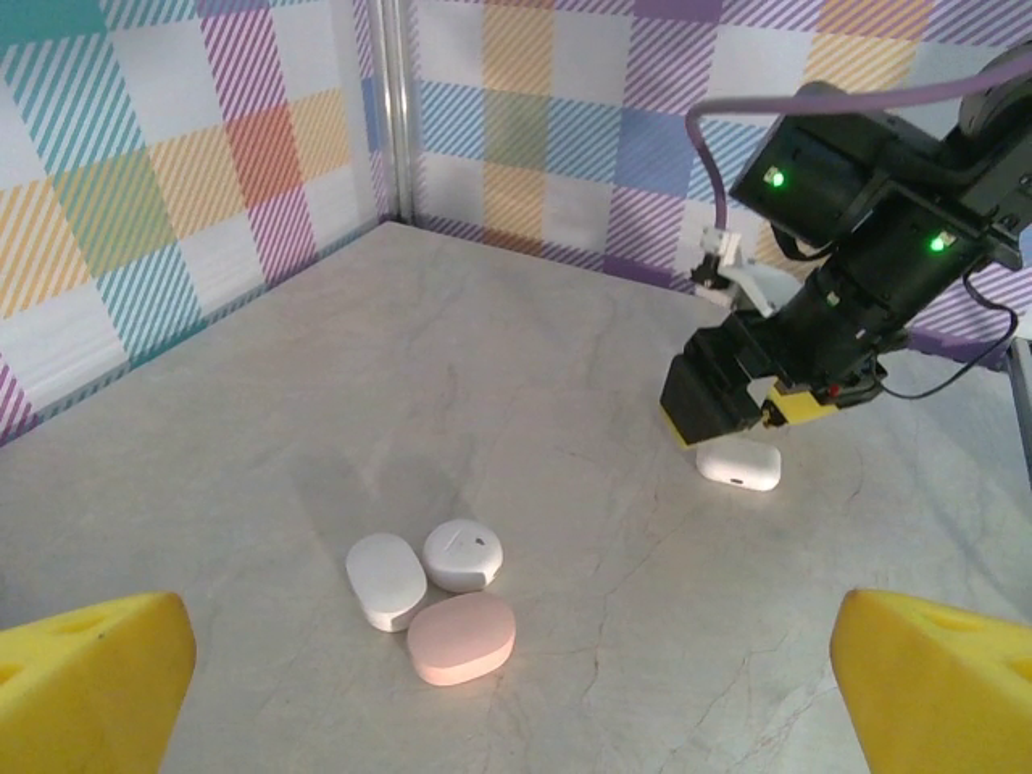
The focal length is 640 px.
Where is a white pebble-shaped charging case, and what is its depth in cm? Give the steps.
Position in the image: (744, 463)
Opposite edges: (697, 451), (780, 472)
Apparent span = √((780 - 697)² + (472 - 451)²) = 86 px
True span ≈ 5.9 cm
Distance = focal length · true span / apparent span = 640 · 5.9 / 86 = 43.9 cm
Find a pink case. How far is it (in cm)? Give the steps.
Position in the image: (463, 636)
Opposite edges: (412, 655), (513, 622)
Apparent span = √((513 - 412)² + (655 - 622)²) = 106 px
True span ≈ 5.6 cm
Distance = focal length · true span / apparent span = 640 · 5.6 / 106 = 33.8 cm
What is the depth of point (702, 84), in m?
0.649
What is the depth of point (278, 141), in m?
0.674
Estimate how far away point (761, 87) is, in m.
0.625
